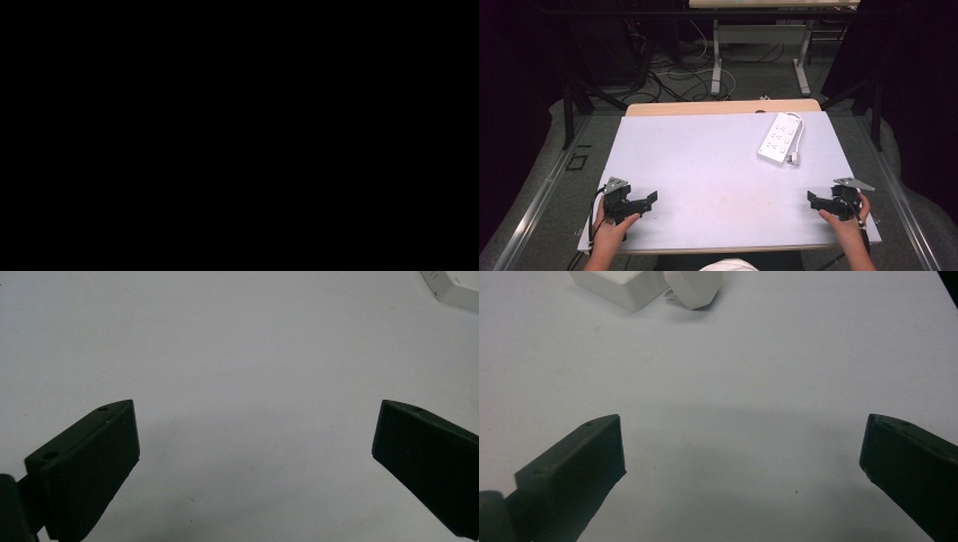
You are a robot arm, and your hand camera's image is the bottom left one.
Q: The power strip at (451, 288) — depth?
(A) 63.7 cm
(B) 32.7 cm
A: (B)
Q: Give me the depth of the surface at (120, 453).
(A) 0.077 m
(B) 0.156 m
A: (A)
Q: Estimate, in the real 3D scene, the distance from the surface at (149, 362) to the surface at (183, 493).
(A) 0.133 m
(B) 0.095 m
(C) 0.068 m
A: (B)
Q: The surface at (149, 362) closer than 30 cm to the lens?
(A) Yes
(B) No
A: (A)
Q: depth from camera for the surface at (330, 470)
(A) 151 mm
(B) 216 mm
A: (A)
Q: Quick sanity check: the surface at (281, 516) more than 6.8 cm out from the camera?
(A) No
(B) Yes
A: (B)
